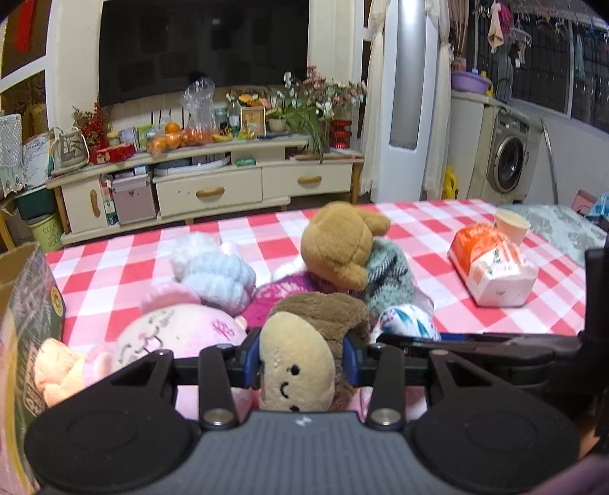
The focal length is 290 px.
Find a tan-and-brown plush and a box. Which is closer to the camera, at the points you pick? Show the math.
Tan-and-brown plush: pixel (337, 238), depth ≈ 21.9 cm
Box: pixel (132, 193), depth ≈ 108.1 cm
Compare the depths: 21.9 < 108.1
Answer: tan-and-brown plush
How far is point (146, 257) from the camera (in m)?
0.376
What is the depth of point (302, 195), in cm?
152.6
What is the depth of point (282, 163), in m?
1.297
